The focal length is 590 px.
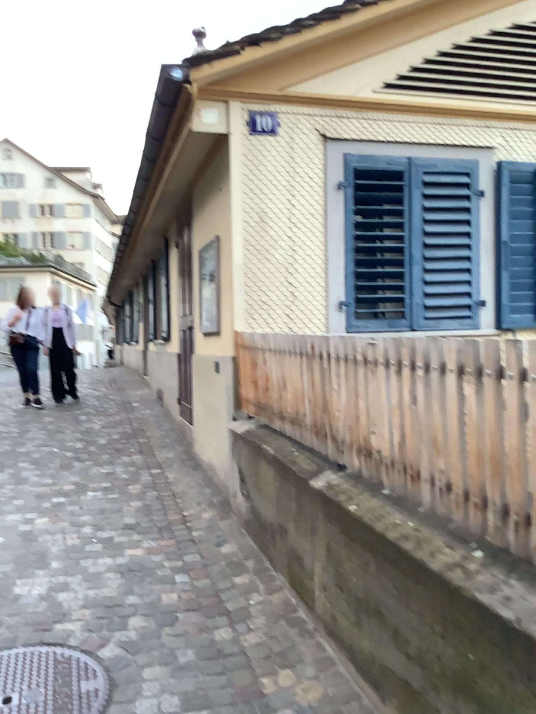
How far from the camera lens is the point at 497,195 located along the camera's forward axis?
447cm

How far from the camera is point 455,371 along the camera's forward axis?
5.59ft

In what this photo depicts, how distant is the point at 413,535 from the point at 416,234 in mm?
3005

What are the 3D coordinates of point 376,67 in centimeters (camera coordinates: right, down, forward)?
(79, -203, 424)

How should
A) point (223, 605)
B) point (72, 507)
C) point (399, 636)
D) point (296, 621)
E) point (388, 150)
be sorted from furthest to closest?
point (388, 150)
point (72, 507)
point (223, 605)
point (296, 621)
point (399, 636)

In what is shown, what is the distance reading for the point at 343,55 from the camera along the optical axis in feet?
13.9

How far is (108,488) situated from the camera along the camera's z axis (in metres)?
4.49

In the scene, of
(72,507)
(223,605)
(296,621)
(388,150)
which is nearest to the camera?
(296,621)

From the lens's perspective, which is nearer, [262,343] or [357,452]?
[357,452]

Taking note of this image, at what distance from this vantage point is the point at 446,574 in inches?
63.3

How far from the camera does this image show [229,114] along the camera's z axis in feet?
13.3

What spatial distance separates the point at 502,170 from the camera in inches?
176

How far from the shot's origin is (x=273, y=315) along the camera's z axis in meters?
4.11

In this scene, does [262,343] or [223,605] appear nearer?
[223,605]

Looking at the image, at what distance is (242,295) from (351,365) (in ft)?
6.11

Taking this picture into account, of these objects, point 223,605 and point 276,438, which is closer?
point 223,605

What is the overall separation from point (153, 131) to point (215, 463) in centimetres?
257

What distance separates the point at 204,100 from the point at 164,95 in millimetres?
268

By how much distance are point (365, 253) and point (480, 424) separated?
287 cm

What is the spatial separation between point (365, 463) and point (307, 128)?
2.78 m

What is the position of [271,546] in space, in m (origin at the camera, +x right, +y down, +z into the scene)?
(0.02, 1.06, 3.16)

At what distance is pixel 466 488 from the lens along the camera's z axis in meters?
1.68

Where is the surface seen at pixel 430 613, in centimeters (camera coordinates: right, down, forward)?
(47, 76, 169)
